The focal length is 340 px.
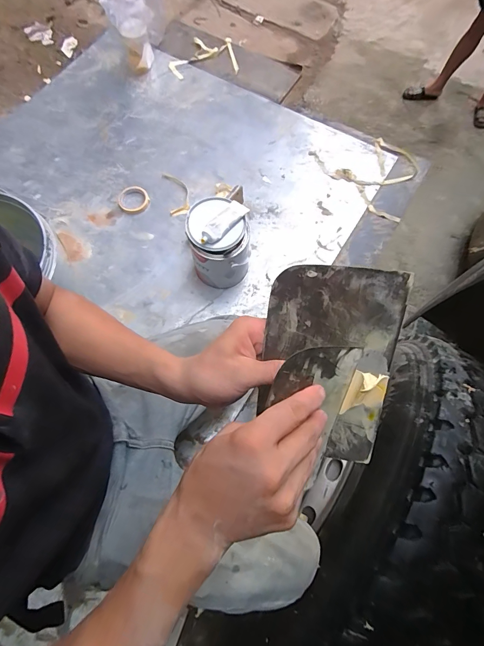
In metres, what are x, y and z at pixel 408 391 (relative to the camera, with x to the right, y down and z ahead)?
(0.359, 0.149, 0.740)

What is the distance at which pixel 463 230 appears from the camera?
6.514 feet

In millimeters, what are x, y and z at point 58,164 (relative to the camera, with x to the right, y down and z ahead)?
(-585, -503, 1079)

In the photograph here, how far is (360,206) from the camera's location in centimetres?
106.7

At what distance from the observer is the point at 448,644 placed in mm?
477

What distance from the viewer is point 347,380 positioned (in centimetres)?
31.5

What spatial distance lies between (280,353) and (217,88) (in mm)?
1207

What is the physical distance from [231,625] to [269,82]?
6.568ft

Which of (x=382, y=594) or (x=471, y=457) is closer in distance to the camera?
(x=382, y=594)

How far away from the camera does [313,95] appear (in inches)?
90.19

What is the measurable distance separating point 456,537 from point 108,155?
1298 millimetres

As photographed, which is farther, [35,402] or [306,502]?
[306,502]

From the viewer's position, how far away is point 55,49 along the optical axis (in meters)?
2.141

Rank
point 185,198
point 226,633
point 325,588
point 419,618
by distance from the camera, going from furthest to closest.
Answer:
point 226,633 → point 185,198 → point 325,588 → point 419,618

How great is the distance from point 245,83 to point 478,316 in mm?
1090

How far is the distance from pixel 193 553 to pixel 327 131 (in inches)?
49.64

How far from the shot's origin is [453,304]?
1113mm

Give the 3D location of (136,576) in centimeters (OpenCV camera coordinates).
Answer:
(-7.9, 18.8, 24.2)

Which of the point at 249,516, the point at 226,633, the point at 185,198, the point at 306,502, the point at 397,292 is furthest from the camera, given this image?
the point at 226,633

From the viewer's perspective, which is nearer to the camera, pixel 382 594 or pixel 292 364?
pixel 292 364

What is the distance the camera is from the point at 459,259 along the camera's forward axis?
191.3cm

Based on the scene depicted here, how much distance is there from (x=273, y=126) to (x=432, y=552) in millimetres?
1192

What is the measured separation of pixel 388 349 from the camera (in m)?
0.307
